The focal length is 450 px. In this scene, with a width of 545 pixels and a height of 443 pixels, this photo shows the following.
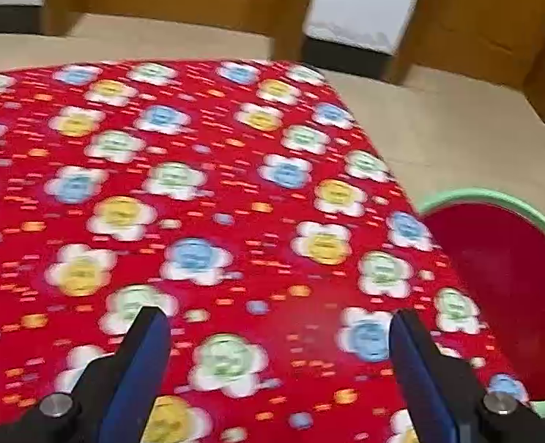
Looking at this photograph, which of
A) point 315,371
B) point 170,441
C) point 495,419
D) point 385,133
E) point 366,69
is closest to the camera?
point 495,419

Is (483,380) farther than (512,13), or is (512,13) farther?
(512,13)

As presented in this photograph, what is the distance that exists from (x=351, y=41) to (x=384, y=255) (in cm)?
143.5

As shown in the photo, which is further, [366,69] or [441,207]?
[366,69]

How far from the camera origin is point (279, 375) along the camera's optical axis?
23.9 centimetres

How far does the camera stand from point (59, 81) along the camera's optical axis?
37.3cm

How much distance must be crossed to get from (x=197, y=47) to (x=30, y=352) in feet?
5.062

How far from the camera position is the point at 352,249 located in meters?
0.310

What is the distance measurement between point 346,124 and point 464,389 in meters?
0.356

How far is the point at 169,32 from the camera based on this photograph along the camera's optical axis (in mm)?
1614

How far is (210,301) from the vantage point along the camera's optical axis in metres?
0.261

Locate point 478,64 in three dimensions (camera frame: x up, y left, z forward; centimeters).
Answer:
(73.0, -96.9, 186.9)

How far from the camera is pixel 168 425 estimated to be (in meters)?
0.206

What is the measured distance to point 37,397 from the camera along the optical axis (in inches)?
7.84

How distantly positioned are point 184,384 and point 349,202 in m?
0.186

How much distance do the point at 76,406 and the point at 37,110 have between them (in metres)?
0.342

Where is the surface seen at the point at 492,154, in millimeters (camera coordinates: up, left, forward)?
(246, -822, 1529)

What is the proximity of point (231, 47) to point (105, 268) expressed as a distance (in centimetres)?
151.9

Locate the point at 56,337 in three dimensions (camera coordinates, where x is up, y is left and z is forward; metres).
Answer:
(-0.065, 0.120, 0.224)

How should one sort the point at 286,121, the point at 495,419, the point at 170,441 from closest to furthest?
the point at 495,419 < the point at 170,441 < the point at 286,121

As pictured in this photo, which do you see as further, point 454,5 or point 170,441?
point 454,5

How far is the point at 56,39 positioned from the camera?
4.761 feet

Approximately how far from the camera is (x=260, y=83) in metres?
0.436
